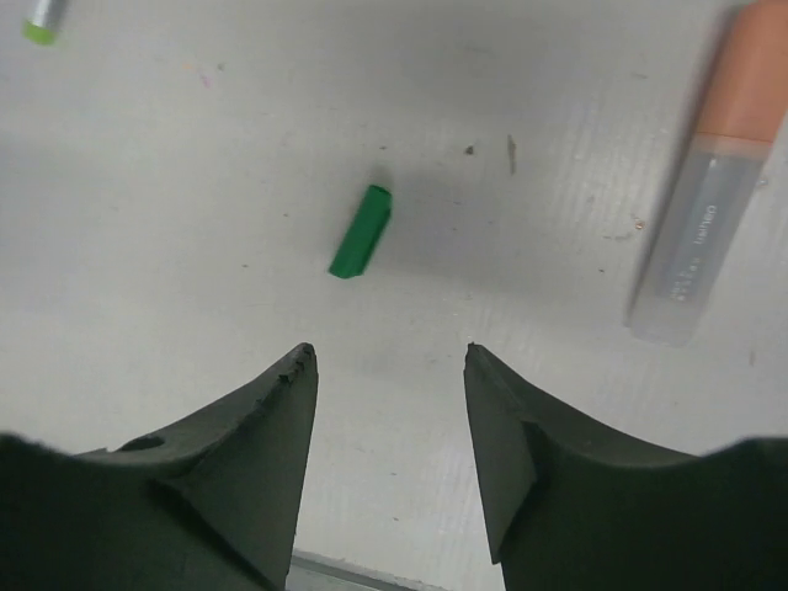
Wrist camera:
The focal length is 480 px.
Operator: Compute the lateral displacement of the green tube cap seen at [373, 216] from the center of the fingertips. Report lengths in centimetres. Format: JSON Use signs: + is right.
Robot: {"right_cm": -0.8}
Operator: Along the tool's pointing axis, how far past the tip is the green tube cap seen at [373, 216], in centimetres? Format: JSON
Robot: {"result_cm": 7.1}
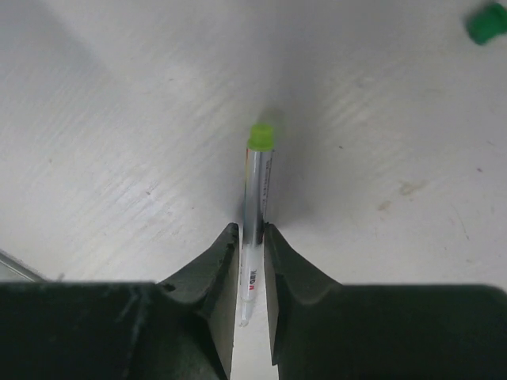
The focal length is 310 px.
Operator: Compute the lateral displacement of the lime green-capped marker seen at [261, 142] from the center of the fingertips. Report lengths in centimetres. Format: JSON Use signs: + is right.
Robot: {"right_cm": 0.4}
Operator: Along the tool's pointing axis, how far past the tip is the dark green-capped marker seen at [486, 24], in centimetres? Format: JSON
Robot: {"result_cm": 1.7}
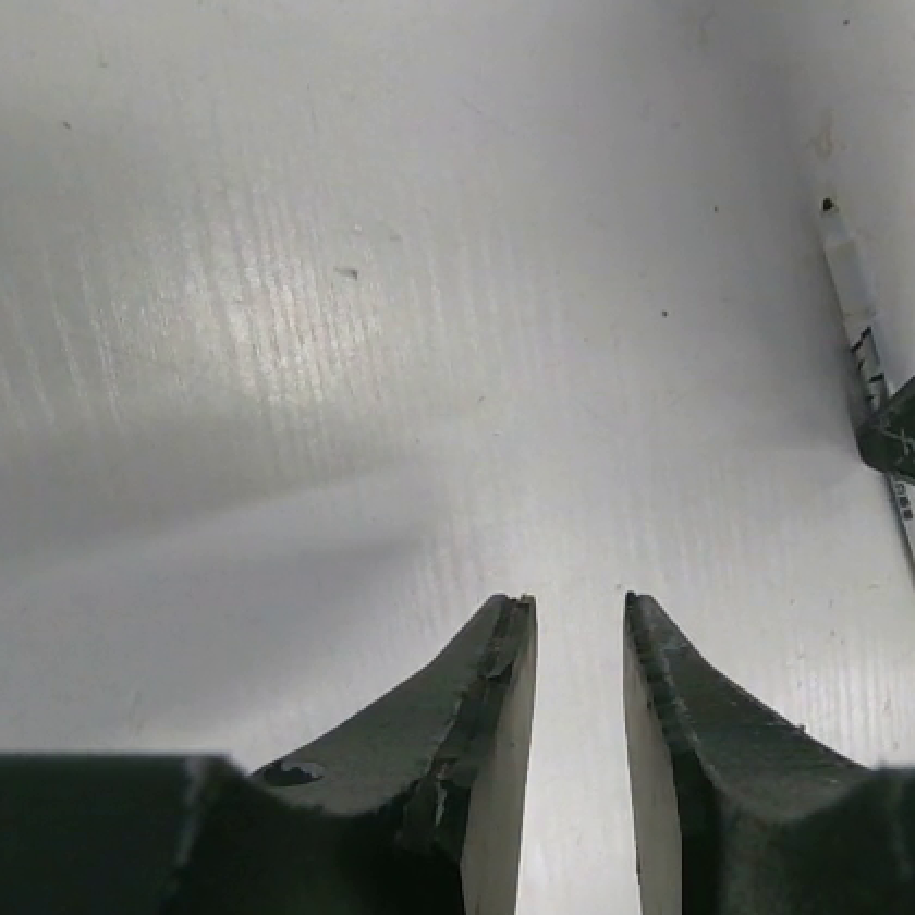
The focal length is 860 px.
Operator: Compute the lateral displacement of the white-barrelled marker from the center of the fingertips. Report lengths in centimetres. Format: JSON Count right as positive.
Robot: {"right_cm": 6.7}
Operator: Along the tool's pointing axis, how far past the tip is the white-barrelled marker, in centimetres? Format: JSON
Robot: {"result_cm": 11.0}
